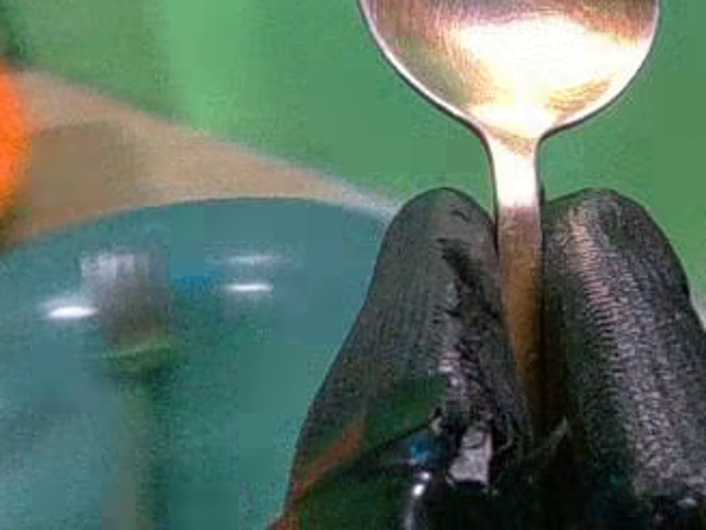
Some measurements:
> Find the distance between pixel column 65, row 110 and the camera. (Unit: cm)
Close to 52.4 centimetres.
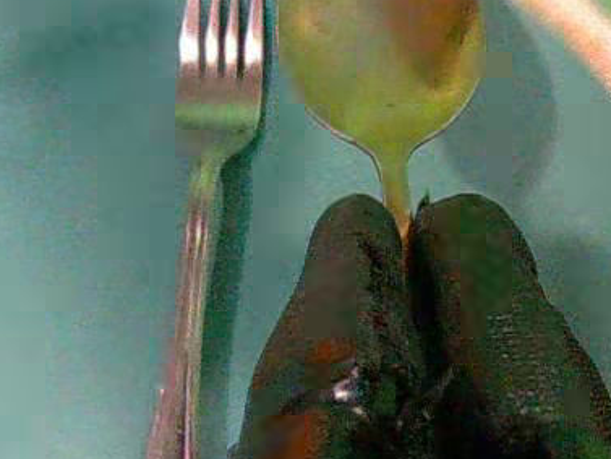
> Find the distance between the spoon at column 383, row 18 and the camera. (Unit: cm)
Close to 11.8 centimetres.
